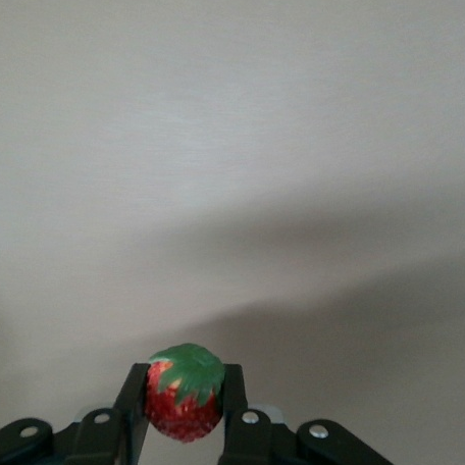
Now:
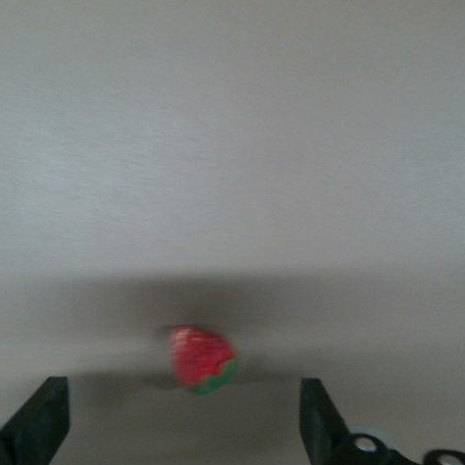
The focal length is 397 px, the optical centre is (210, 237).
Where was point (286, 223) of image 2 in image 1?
[442, 135]
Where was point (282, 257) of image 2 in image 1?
[446, 172]
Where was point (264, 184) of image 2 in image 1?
[408, 98]
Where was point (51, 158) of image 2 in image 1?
[187, 137]
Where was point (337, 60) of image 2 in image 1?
out of view
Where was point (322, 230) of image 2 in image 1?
out of view
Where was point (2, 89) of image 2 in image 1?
[128, 86]
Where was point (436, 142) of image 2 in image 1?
out of view
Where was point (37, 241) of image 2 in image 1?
[195, 217]
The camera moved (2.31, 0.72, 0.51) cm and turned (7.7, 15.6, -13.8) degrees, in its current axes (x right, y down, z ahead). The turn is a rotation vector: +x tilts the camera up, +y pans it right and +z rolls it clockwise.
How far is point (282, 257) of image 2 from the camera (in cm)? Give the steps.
Same point in image 1: (446, 172)
Lens distortion: small
With the camera's turn undone = (446, 172) rotated by (-7.7, -15.6, 13.8) degrees = (319, 269)
Disparity in x = 319 − 282 = 37 px
Pixels from centre = 319 − 210 = 109 px
Depth = (focal length × move right − pixels from centre × move ahead) ÷ disparity = (397 × 2.31 − 109 × 0.51) ÷ 37 = (917.07 − 55.59) ÷ 37 = 861.48 ÷ 37 = 23.3 cm
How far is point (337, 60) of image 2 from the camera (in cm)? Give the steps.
Same point in image 1: out of view, so can't triangulate
Depth by eye ≈ 22.8 cm
